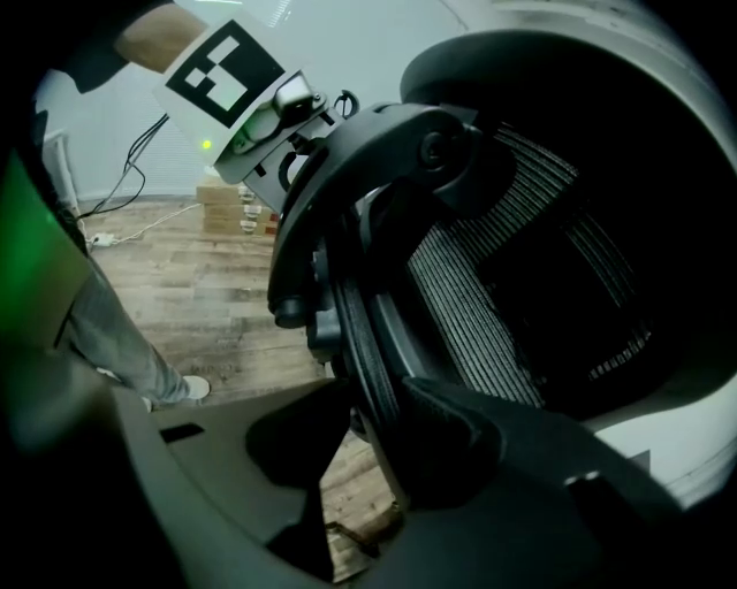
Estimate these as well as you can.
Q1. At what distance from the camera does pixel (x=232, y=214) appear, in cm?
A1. 101.5 cm

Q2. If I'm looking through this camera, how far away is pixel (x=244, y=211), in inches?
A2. 41.3 in

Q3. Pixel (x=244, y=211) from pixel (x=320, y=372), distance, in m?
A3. 1.259 m

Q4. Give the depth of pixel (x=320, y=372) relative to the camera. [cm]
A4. 97.1 cm

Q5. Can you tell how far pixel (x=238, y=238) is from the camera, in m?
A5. 1.145 m

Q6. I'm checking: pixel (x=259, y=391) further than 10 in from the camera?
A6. yes

